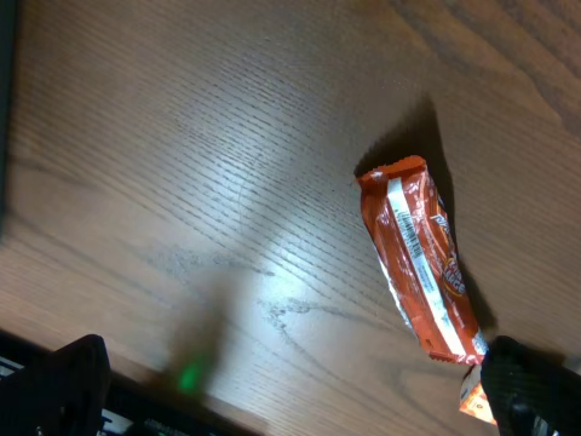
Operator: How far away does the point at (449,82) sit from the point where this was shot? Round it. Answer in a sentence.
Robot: Judging by eye, the point at (449,82) is 22 centimeters from the camera.
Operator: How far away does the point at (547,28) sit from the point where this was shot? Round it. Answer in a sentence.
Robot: Judging by eye, the point at (547,28) is 20 centimeters from the camera.
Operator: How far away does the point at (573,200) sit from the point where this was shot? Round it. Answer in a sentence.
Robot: Judging by eye, the point at (573,200) is 24 centimeters from the camera.
